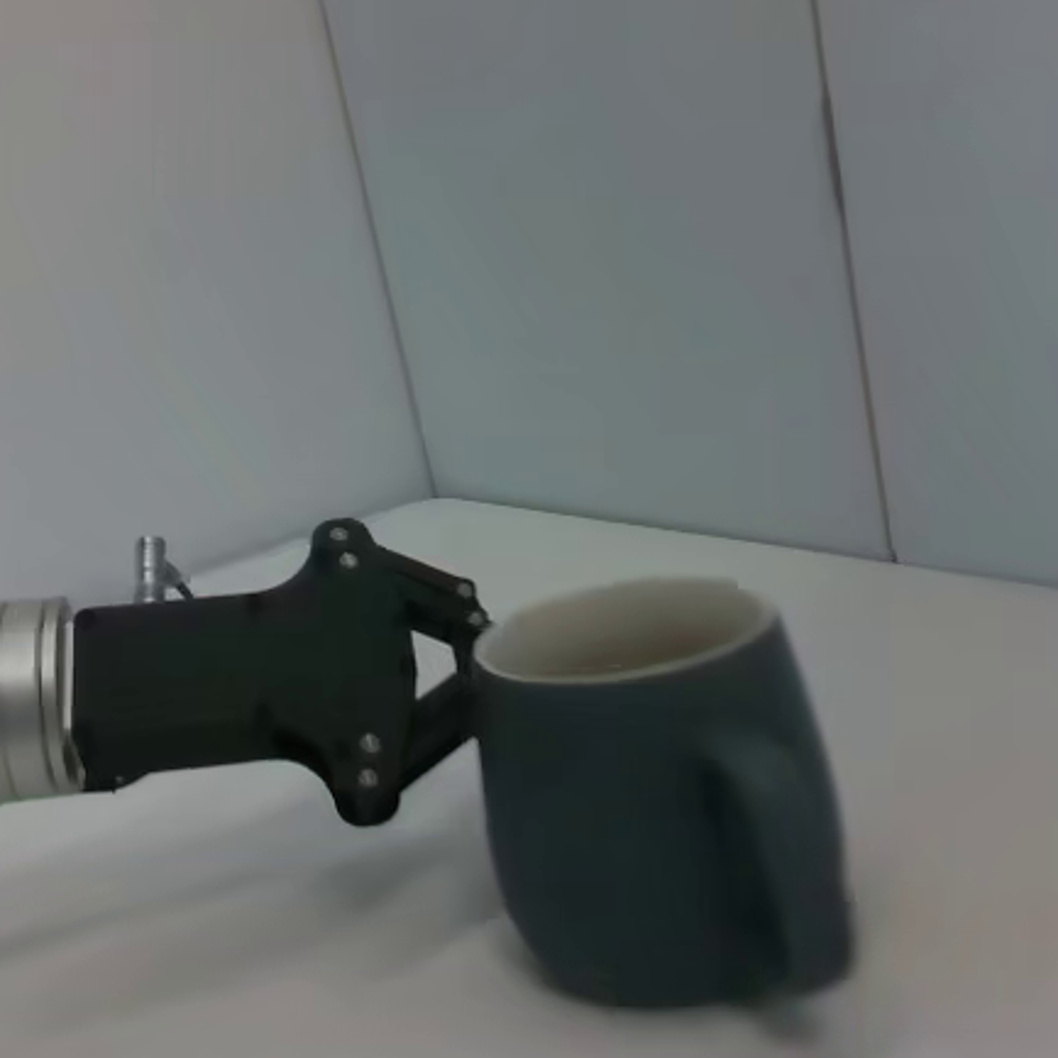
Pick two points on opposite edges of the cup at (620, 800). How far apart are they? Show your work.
Physical span ~ 8.8 cm
Edges: (487, 819), (828, 773)
Span in pixels = sqrt((828 - 487)**2 + (819 - 773)**2) = 344 px
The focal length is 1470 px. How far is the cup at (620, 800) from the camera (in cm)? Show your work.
Depth = focal length * physical span / span in pixels = 1470 * 8.8 / 344 = 37.6 cm
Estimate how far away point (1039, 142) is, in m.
0.54
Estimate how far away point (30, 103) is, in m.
0.84
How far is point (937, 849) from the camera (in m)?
0.42
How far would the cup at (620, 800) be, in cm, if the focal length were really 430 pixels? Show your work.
Depth = focal length * physical span / span in pixels = 430 * 8.8 / 344 = 11.0 cm
